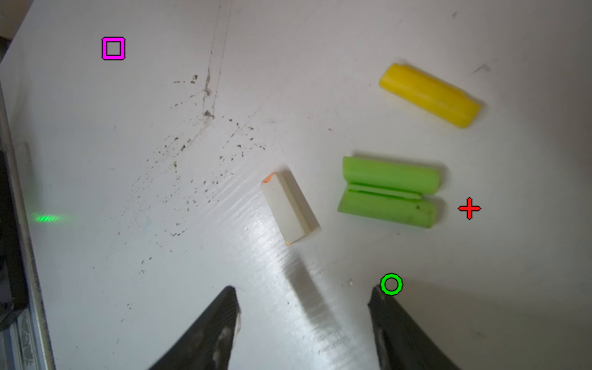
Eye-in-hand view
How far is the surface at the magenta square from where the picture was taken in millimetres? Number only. 200
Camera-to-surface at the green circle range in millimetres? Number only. 100
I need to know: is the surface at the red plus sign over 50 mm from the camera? Yes
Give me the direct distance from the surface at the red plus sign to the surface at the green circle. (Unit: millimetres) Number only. 48
